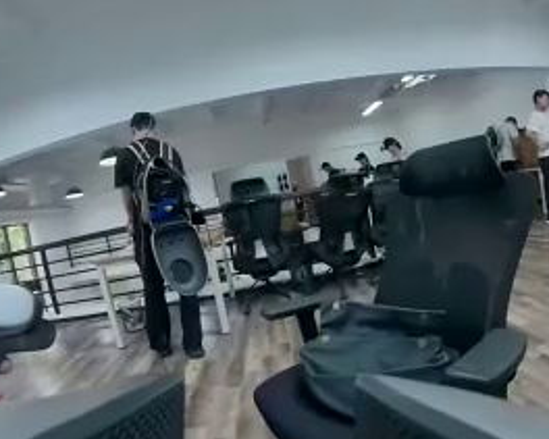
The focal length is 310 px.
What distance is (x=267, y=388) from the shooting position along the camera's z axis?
784 millimetres

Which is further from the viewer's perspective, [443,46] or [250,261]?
[443,46]

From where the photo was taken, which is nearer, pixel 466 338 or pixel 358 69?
pixel 466 338

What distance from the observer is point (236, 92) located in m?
3.258

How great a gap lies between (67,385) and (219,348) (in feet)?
3.672

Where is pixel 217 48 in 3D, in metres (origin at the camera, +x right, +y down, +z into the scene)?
(-0.626, -1.889, 3.174)

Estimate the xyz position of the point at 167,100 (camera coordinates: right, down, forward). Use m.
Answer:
(-1.171, -1.304, 3.202)

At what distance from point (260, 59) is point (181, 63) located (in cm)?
87.6

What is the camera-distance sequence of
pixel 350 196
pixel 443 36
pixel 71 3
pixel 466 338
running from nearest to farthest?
pixel 466 338 < pixel 350 196 < pixel 71 3 < pixel 443 36

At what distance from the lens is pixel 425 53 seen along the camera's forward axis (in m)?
3.375

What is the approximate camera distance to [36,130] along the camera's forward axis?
121.46 inches

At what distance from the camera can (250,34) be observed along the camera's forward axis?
125.40 inches

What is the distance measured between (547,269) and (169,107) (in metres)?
4.012

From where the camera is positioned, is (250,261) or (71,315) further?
(71,315)

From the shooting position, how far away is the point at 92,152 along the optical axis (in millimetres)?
4699

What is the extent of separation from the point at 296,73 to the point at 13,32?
349.7 cm

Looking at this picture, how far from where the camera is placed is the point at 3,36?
2.742 meters

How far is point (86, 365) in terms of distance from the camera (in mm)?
2095

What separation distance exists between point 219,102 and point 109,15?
1705 mm

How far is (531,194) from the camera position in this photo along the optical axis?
720 mm

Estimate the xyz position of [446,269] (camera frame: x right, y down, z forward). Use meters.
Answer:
(0.526, 0.153, 0.886)

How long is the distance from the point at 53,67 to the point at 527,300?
5110 mm

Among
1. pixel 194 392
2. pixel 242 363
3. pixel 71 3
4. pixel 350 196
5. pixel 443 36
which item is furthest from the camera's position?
pixel 443 36
